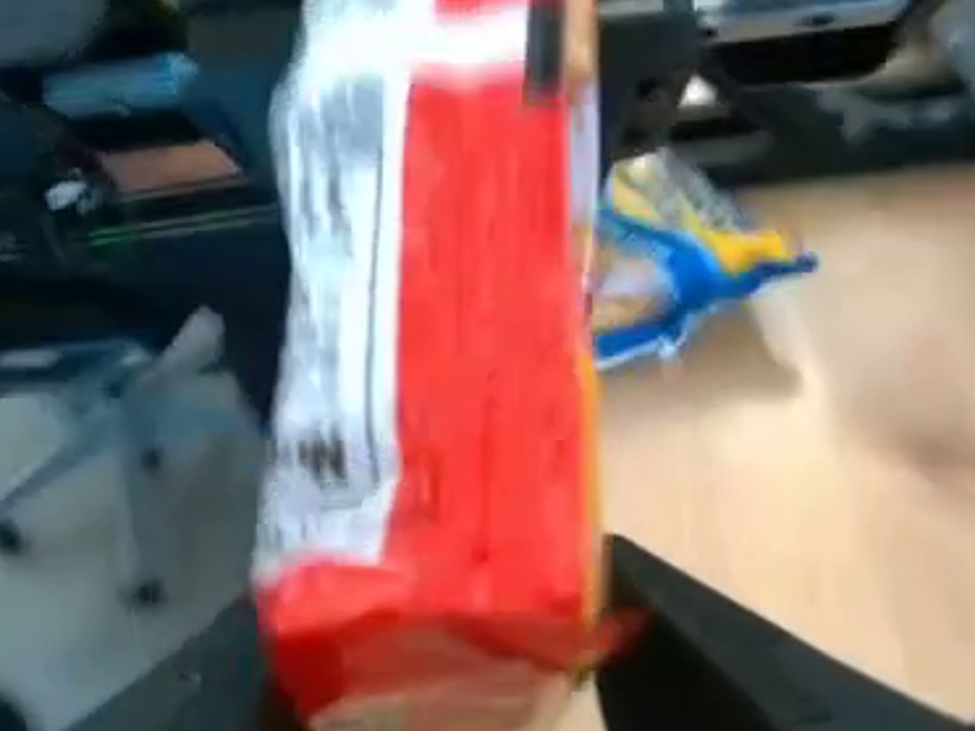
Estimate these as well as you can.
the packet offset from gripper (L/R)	Left 0.4 cm
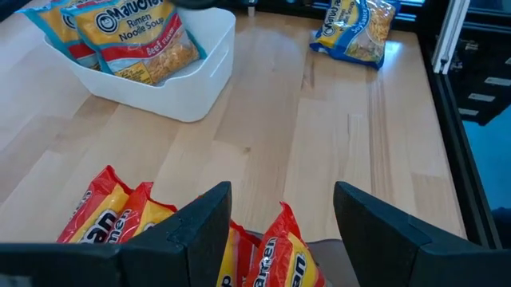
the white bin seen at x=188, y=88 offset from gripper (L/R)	Left 8.6 cm
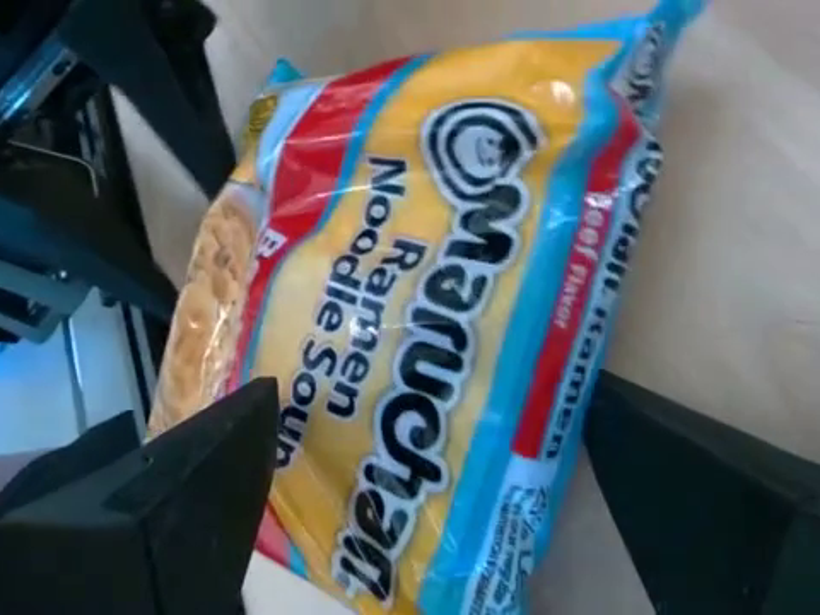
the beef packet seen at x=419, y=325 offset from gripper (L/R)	Left 0.5 cm
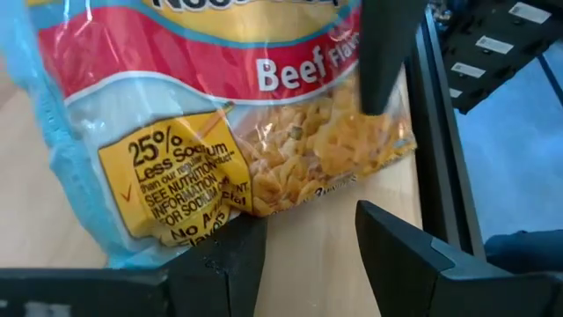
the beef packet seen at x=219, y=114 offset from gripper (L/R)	Left 2.9 cm
